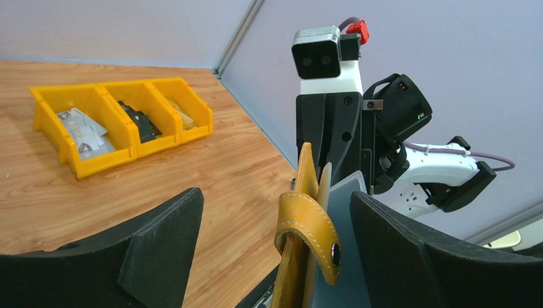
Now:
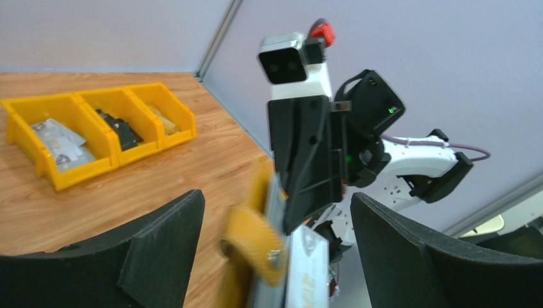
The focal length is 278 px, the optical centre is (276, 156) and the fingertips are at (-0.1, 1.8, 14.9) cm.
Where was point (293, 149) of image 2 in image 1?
[325, 144]
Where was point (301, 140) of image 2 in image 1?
[334, 136]
